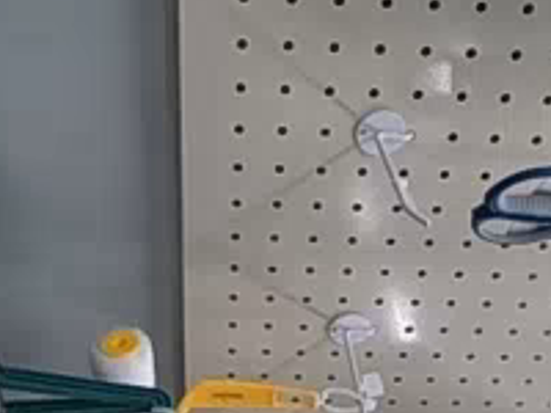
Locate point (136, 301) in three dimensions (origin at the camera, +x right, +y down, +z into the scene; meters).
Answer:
(-0.121, 0.082, 0.517)

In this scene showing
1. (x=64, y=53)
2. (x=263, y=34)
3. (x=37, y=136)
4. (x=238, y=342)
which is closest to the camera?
(x=263, y=34)

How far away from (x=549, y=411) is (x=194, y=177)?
1.302 ft

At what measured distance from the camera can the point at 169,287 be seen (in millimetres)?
509

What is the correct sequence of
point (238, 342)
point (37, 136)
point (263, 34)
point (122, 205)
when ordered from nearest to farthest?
point (263, 34) < point (37, 136) < point (122, 205) < point (238, 342)

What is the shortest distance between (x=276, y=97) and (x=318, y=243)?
121 millimetres

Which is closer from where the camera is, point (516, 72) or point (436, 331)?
point (516, 72)

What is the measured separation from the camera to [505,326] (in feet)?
1.659

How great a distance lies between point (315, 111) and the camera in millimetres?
398

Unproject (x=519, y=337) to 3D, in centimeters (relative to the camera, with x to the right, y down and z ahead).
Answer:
(20.2, 10.9, 51.3)

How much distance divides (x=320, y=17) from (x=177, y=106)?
120 millimetres

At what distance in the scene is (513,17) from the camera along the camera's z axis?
0.371 m

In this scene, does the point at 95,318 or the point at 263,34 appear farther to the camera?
the point at 95,318

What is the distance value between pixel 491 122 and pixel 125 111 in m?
0.254

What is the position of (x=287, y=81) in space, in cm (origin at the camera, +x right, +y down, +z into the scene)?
(0.7, -8.2, 38.7)

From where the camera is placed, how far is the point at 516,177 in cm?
32.1

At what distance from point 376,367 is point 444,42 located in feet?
0.933

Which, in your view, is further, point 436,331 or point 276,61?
point 436,331

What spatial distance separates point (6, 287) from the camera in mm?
505

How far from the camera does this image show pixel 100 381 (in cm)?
38.2

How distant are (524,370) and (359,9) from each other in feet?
1.158

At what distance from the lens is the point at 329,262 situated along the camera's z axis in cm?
46.4

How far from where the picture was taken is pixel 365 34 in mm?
373
